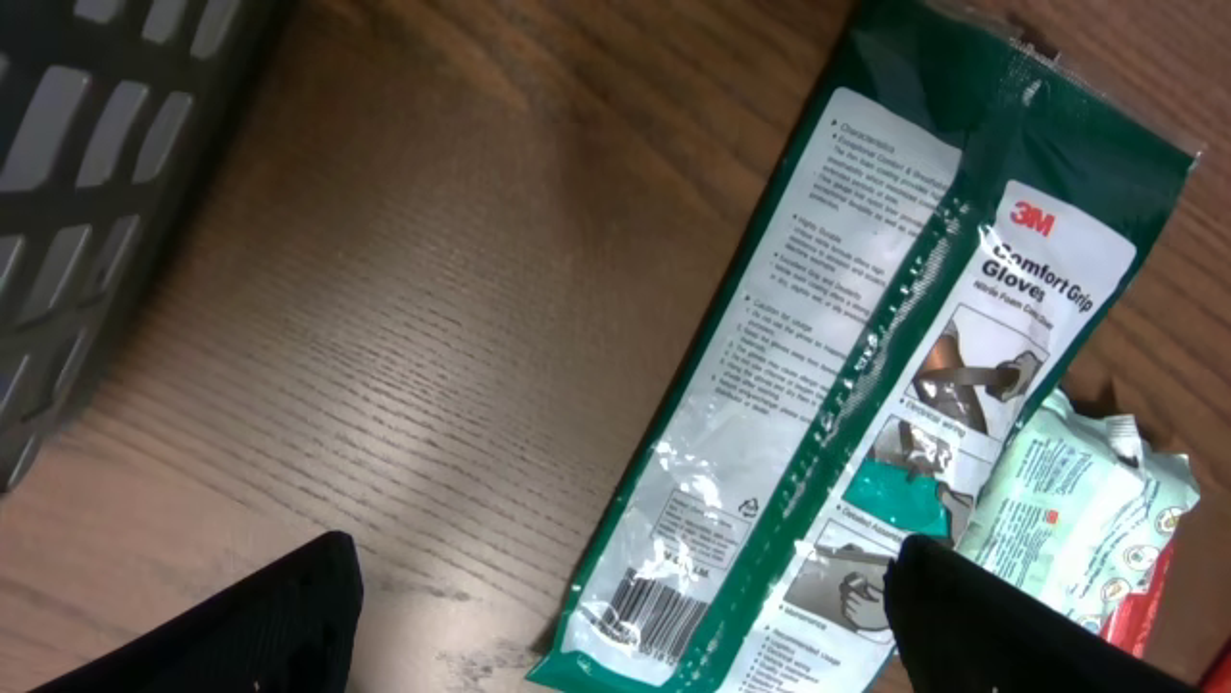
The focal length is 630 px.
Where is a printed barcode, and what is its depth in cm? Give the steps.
Pixel: (651, 618)
Edges: (614, 598), (692, 637)
Size in the image = √((692 - 614)² + (637 - 598)²) = 87 px
Real size ≈ 3.6 cm
Depth = focal length × real size / size in the image = 630 × 3.6 / 87 = 26.1 cm
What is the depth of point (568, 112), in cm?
21.8
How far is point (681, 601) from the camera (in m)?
0.250
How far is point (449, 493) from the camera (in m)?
0.246
